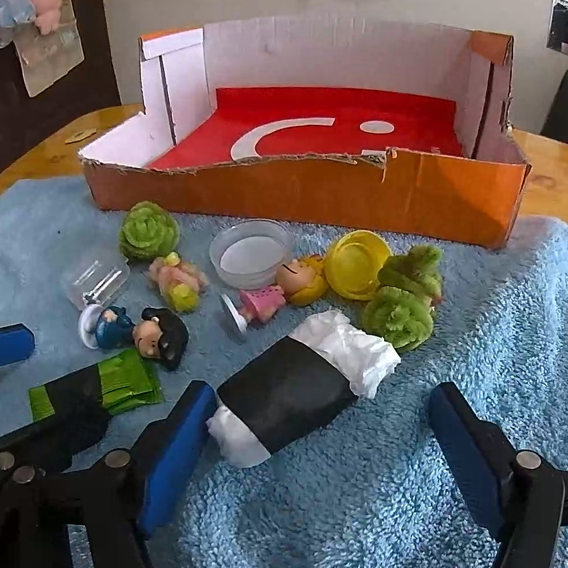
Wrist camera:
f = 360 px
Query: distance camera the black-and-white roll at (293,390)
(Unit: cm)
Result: 10.5 cm
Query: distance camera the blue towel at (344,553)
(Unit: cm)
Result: 8.4 cm
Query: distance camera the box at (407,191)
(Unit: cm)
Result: 16.2 cm
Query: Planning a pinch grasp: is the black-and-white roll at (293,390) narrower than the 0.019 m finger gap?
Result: no
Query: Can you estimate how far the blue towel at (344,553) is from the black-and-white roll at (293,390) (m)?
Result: 0.054 m
